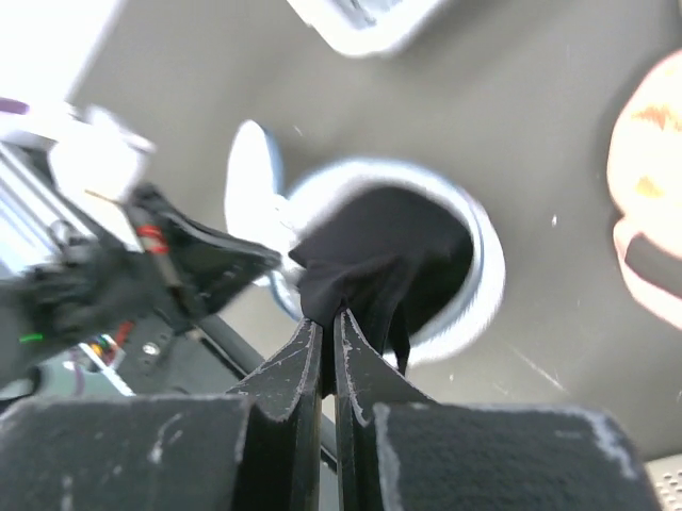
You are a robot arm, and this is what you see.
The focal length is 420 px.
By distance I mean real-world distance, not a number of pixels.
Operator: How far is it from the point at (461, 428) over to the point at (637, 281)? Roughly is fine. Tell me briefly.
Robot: Close to 16 in.
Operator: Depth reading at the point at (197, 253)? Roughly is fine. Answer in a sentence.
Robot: I'd estimate 11 in.
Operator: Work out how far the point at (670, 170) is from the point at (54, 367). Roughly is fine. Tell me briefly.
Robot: Estimated: 29 in.
